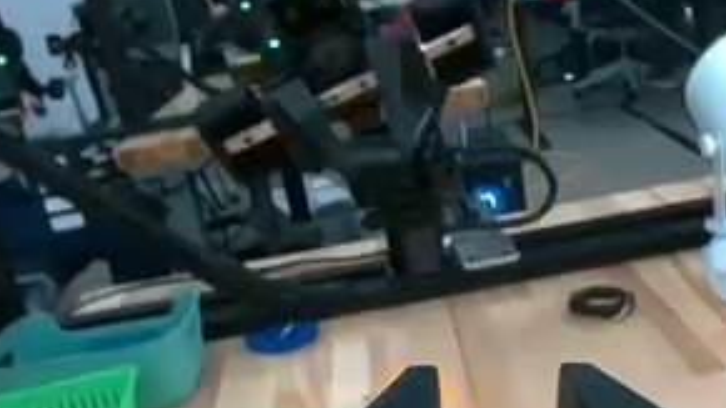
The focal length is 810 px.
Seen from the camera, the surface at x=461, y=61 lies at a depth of 532mm.
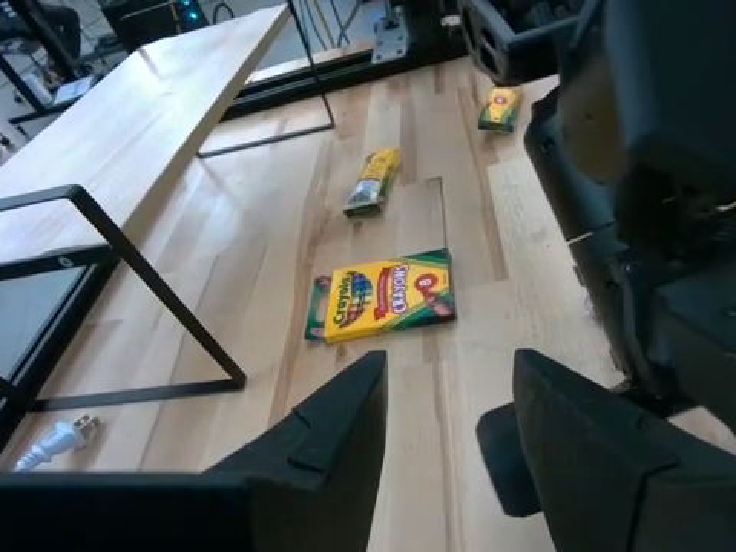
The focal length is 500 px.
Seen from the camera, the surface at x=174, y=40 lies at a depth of 590mm.
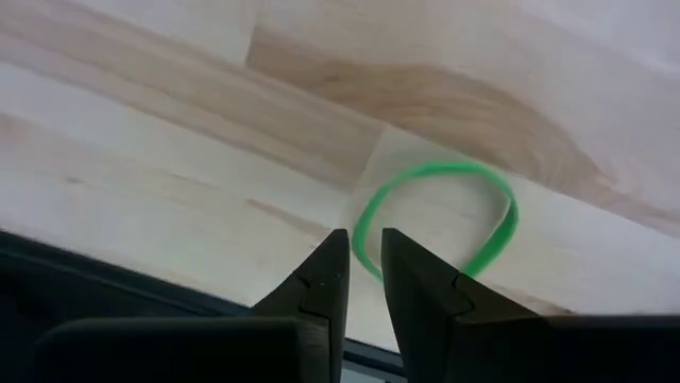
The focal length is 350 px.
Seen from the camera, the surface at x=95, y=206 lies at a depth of 132mm.
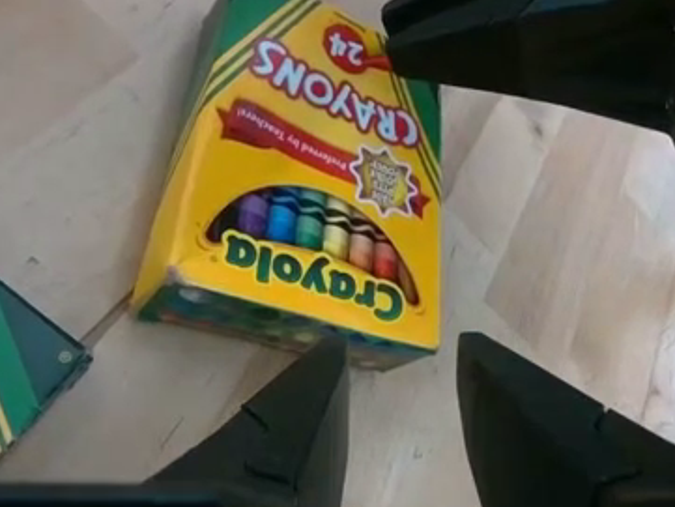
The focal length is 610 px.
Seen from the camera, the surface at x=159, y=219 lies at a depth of 142mm.
